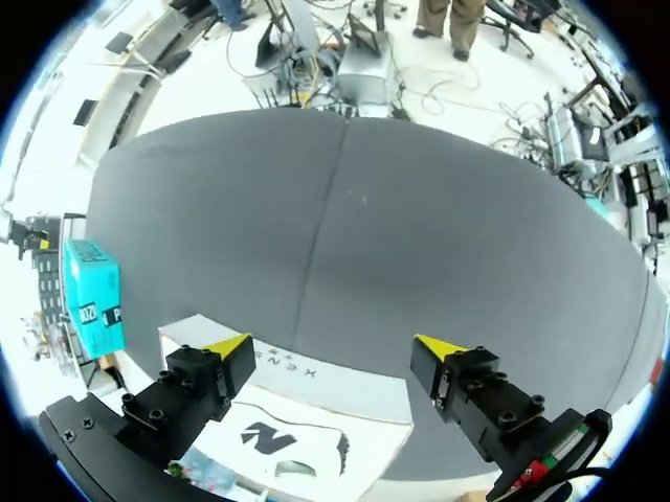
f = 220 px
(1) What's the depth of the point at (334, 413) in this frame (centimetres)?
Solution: 19.7 centimetres
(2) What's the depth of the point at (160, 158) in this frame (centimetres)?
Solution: 37.5 centimetres
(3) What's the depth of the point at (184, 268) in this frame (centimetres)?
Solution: 35.2 centimetres
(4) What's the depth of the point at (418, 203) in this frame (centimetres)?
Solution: 27.9 centimetres
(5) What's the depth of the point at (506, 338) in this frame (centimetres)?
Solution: 25.1 centimetres
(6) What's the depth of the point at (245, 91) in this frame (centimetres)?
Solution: 117.8 centimetres
